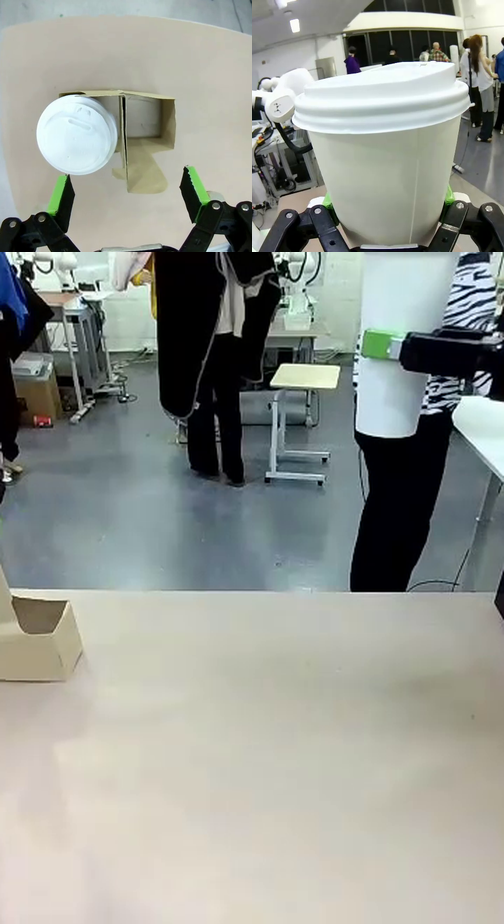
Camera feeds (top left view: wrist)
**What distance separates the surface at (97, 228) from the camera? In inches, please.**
About 15.8 in from the camera.

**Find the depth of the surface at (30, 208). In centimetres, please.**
I'd say 37.8 cm.

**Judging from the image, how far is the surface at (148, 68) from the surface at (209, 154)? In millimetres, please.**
I'd say 233 mm.

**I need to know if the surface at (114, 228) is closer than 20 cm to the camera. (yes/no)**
No.

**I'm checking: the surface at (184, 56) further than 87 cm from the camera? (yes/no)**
No.

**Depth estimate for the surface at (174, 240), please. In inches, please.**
The depth is 17.0 in.

